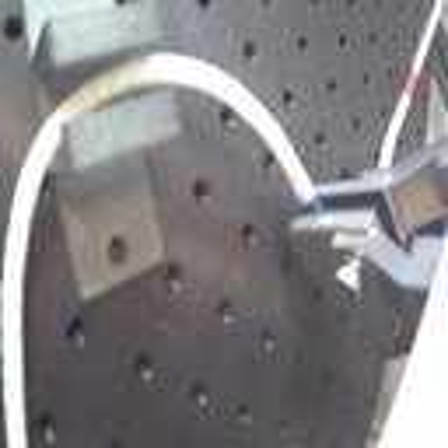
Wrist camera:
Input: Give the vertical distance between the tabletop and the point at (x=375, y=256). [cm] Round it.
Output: Roughly 5 centimeters.
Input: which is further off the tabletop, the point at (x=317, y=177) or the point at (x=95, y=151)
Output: The point at (x=95, y=151).
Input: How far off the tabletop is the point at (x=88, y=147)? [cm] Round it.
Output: Roughly 3 centimeters.
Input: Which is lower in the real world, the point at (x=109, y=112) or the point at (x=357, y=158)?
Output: The point at (x=357, y=158).
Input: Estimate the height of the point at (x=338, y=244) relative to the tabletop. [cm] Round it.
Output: Roughly 4 centimeters.
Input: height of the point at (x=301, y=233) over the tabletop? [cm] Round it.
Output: Roughly 2 centimeters.
